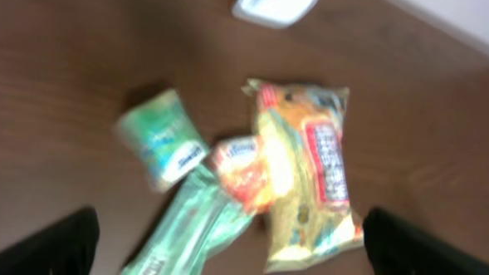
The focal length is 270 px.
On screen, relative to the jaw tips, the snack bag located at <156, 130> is higher.
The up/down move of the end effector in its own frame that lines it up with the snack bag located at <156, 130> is 32 millimetres down.
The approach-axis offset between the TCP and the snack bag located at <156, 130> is 135 millimetres.
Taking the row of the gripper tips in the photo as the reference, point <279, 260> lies below it.
